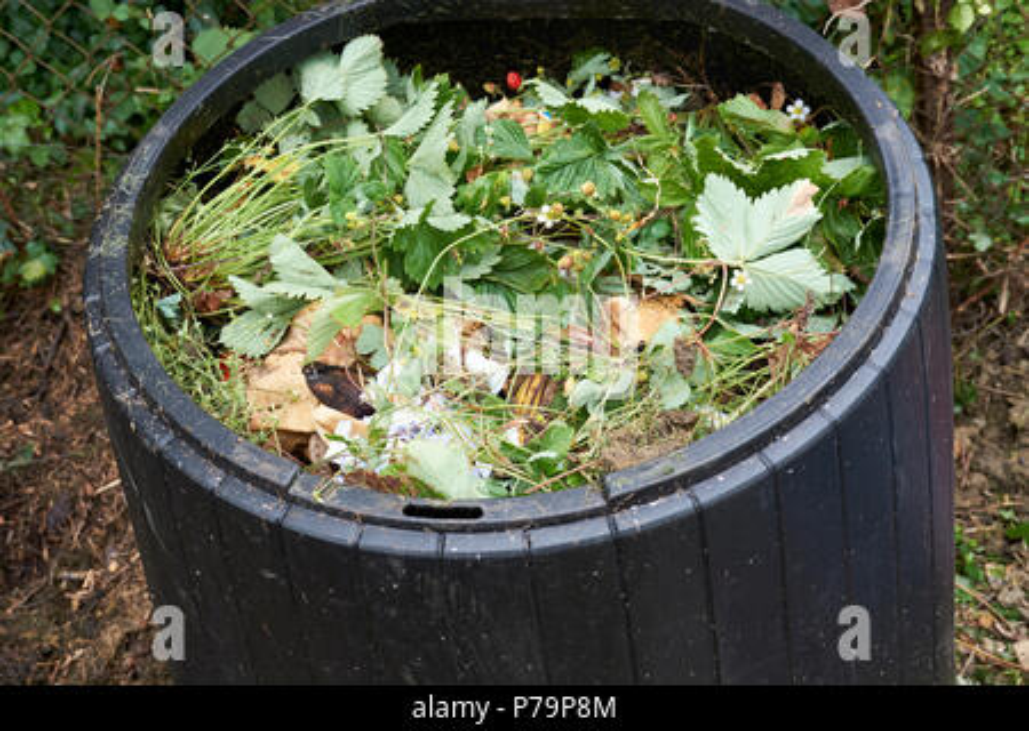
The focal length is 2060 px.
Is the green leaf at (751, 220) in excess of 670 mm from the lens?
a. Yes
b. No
a
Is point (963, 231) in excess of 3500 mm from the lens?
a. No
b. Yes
a
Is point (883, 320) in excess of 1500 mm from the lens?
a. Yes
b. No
b
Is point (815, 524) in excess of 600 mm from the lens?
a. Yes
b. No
a
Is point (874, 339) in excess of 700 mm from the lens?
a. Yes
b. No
a
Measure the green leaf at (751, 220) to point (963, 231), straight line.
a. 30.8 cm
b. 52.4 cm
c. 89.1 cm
b
